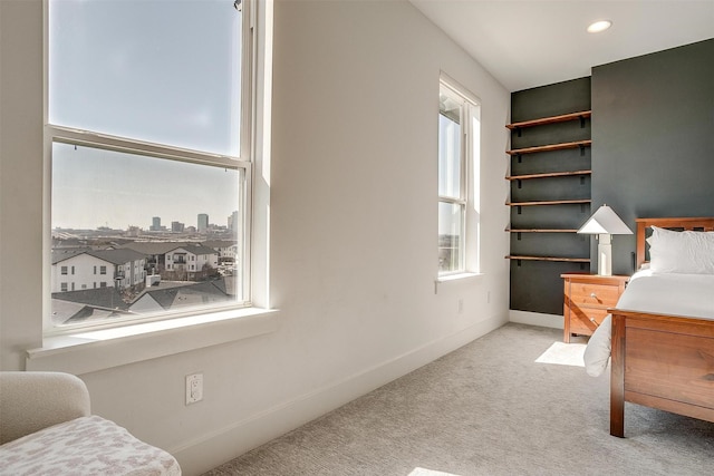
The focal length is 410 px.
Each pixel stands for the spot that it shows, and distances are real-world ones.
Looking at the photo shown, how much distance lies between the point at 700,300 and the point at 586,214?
2.47 metres

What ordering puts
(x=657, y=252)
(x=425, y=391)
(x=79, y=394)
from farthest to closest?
(x=657, y=252)
(x=425, y=391)
(x=79, y=394)

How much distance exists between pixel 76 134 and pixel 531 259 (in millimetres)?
4302

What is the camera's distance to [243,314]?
6.10ft

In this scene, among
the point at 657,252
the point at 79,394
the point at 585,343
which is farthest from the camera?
the point at 585,343

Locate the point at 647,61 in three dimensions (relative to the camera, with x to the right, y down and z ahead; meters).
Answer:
(2.69, -1.63, 3.82)

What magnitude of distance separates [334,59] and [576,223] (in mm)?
3316

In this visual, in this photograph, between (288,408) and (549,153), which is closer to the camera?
(288,408)

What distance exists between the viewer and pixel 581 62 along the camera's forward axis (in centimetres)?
400

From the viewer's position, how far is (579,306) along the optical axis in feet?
12.6

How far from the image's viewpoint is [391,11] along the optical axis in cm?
280

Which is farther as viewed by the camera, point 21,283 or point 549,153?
point 549,153

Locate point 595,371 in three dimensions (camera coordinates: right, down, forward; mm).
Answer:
(1239, 697, 2150)

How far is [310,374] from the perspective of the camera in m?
2.22

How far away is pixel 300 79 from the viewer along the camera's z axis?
2125 mm

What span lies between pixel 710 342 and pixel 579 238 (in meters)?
2.64

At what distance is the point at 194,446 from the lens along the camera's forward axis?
1.69m

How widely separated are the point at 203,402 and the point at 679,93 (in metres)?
4.47

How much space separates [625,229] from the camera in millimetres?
3650

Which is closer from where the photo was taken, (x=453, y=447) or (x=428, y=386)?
(x=453, y=447)

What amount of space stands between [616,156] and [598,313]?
1.52 metres

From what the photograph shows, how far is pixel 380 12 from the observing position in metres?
2.70

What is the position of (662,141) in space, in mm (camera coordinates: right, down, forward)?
(2764, -879, 3744)
